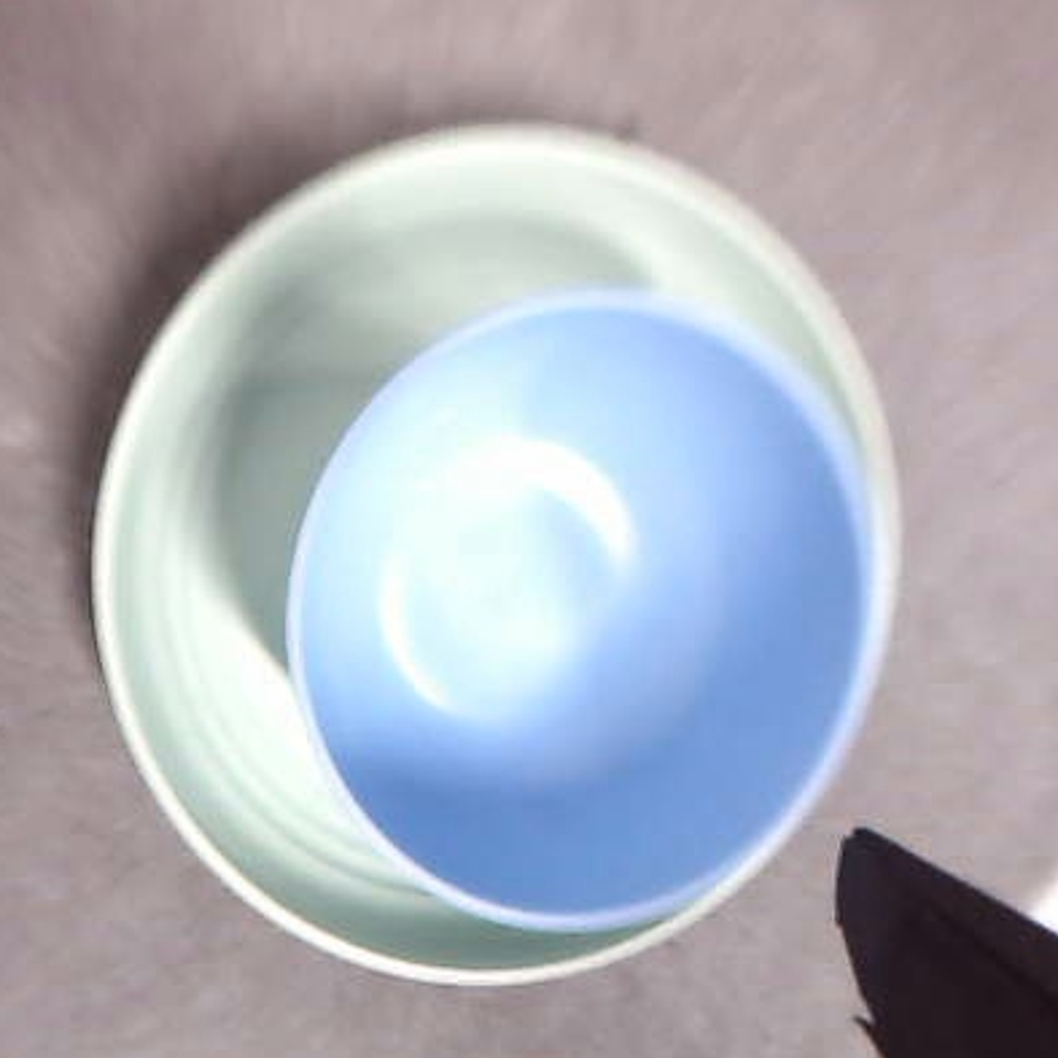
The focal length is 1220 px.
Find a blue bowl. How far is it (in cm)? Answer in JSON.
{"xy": [582, 650], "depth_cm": 31.9}
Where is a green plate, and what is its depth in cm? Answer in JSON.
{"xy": [429, 232], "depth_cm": 29.2}
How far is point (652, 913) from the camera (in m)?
0.272
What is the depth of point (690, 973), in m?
0.345
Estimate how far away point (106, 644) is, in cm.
26.9
